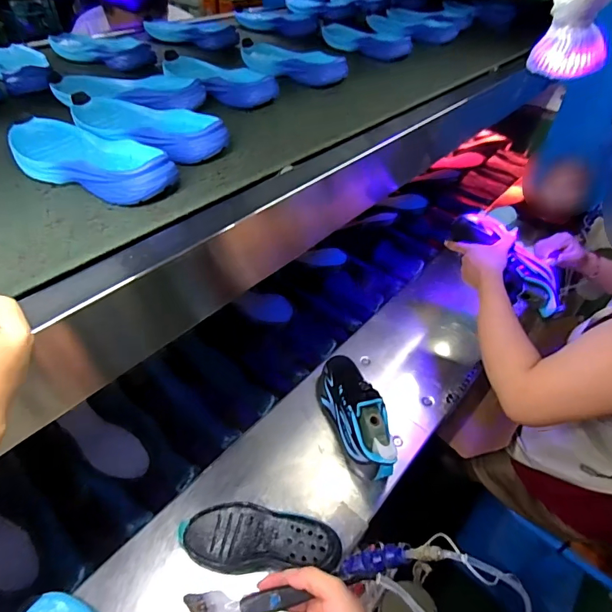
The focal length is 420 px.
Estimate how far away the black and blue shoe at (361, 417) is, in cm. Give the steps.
Opposite edges: (330, 358), (388, 477)
Physical span across the view: about 22.0 cm
Span in pixels = sqrt((388 - 330)^2 + (477 - 358)^2) = 132 px
Distance from the camera = focal length * physical span / span in pixels = 420 * 22.0 / 132 = 70.0 cm
